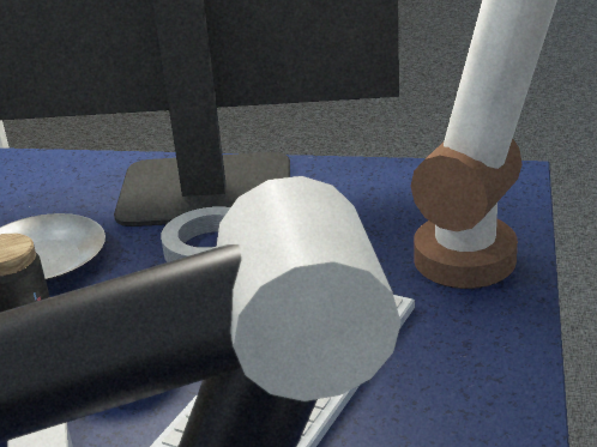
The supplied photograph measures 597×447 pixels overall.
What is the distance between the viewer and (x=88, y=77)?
1223 mm

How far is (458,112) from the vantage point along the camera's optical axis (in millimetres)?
999

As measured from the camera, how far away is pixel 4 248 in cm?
95.2

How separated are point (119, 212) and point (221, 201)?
0.127 meters

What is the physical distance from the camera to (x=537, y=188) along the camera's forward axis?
1253mm

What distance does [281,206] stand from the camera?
0.522 m

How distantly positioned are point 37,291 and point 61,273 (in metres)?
0.150

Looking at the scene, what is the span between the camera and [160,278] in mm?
509

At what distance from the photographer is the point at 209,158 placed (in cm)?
124.9

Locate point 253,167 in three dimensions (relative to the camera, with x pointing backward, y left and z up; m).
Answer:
(-1.334, 0.060, 0.075)

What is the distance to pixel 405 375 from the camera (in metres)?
0.949

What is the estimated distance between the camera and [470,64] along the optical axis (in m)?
0.969

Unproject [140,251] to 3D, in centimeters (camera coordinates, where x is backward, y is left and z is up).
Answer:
(-118.5, 18.6, -3.3)

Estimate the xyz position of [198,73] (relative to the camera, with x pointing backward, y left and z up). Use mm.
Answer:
(-1193, 118, 177)
